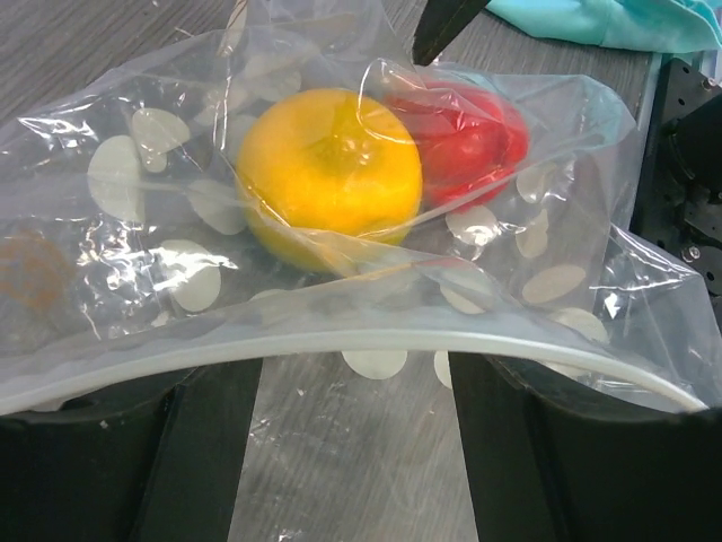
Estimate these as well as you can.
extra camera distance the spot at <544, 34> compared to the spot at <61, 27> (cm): 11.4
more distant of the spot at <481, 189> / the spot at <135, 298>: spot at <481, 189>
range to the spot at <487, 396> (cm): 10.3
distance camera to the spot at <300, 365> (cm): 19.1
